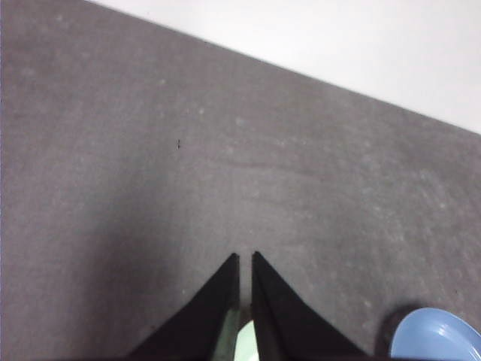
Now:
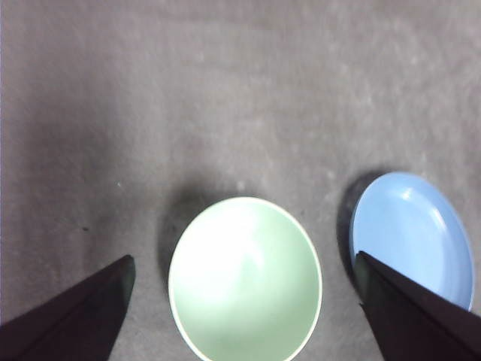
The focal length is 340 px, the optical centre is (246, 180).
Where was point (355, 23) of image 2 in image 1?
[384, 173]
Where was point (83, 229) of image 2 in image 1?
[151, 326]
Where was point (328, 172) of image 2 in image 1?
[365, 301]
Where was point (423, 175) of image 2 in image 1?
[461, 314]
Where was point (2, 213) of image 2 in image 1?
[94, 305]
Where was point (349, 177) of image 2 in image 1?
[385, 308]
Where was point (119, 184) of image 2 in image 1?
[183, 291]
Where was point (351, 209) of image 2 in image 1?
[388, 340]
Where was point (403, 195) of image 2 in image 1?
[442, 332]
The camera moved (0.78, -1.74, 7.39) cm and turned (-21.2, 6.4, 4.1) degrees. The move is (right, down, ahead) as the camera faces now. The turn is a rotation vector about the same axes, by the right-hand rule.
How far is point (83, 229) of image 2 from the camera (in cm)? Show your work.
Match in image 1: (151, 326)
Lens distortion: small
Corrected for the turn = (151, 326) rotated by (21.2, -6.4, -4.1) degrees = (124, 202)
Disparity in x = 124 - 83 = 41 px
Pixels from centre = 124 - 246 = -122 px
Depth = (focal length * move right - pixels from centre * move ahead) / disparity = (340 * 0.78 - (-122) * 7.39) / 41 = (265.2 - (-901.58)) / 41 = 1166.78 / 41 = 28.5 cm
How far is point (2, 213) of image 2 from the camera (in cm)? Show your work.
Match in image 1: (94, 305)
Lens distortion: small
Corrected for the turn = (94, 305) rotated by (21.2, -6.4, -4.1) degrees = (63, 189)
Disparity in x = 63 - 2 = 61 px
Pixels from centre = 63 - 246 = -183 px
Depth = (focal length * move right - pixels from centre * move ahead) / disparity = (340 * 0.78 - (-183) * 7.39) / 61 = (265.2 - (-1352.37)) / 61 = 1617.57 / 61 = 26.5 cm
